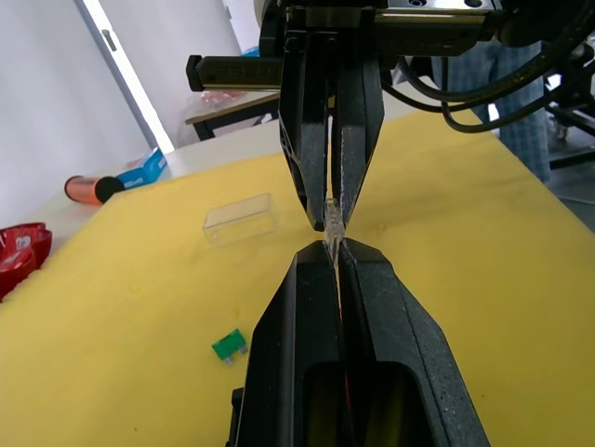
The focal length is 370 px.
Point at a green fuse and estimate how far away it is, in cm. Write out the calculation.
Location: (230, 347)
Edges: (217, 356), (244, 338)
Apparent size = √((244 - 217)² + (356 - 338)²) = 32 px
Real size ≈ 1.9 cm
Depth = focal length · real size / apparent size = 370 · 1.9 / 32 = 22.0 cm
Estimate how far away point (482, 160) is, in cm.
31.1
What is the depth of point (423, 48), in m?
0.137
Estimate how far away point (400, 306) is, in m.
0.068
